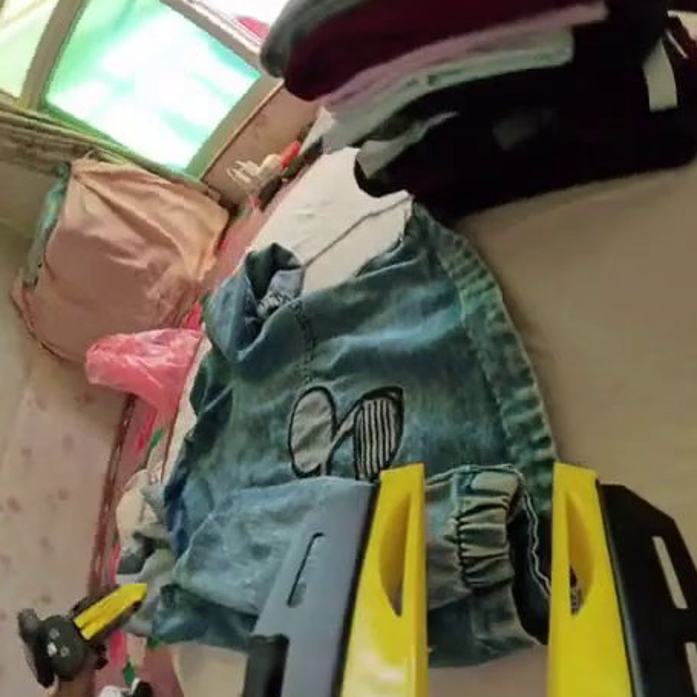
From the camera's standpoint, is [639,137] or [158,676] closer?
[639,137]

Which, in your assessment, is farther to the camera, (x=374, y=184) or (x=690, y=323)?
(x=374, y=184)

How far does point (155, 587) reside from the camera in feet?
2.33

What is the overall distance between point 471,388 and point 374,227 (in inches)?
16.35

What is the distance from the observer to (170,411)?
136.3 centimetres

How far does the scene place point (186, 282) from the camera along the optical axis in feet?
7.14

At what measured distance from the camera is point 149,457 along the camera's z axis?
1.72 m

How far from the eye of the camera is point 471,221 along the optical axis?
51.8 centimetres

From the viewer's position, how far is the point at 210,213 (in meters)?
2.32

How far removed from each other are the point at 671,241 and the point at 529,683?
14.83 inches

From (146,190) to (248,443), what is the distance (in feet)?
6.67

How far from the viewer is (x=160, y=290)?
221.3 centimetres

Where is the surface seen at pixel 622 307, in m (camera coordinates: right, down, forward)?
(0.216, -0.045, 0.304)

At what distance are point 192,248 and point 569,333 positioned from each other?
7.176ft

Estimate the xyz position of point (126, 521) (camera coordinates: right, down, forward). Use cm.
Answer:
(-65.7, 42.9, 110.2)

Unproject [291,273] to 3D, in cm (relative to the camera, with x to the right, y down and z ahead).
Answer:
(-10.6, -13.9, 81.6)

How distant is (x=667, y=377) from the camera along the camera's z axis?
0.811 feet

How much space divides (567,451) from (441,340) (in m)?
0.16

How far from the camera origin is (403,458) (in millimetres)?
392

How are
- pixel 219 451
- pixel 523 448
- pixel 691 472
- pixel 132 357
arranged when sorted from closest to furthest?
pixel 691 472, pixel 523 448, pixel 219 451, pixel 132 357

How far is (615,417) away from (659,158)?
273 mm

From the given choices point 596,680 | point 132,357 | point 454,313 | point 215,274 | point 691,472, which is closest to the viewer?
point 596,680
